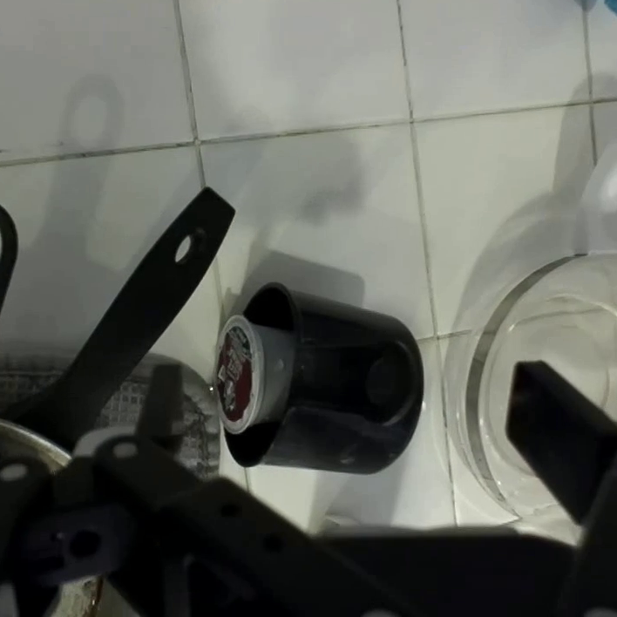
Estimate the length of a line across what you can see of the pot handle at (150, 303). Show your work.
Actual size ≈ 10.7 cm
Opposite edges: (37, 433), (233, 209)
Apparent size = sqrt((233 - 37)^2 + (433 - 209)^2) = 298 px
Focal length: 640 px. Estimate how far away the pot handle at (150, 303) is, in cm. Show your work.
Depth = focal length * actual size / apparent size = 640 * 10.7 / 298 = 23.0 cm
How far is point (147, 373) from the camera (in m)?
0.29
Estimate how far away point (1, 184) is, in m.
0.27
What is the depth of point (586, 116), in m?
0.34
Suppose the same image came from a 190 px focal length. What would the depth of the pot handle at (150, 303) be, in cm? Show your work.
Depth = focal length * actual size / apparent size = 190 * 10.7 / 298 = 6.8 cm
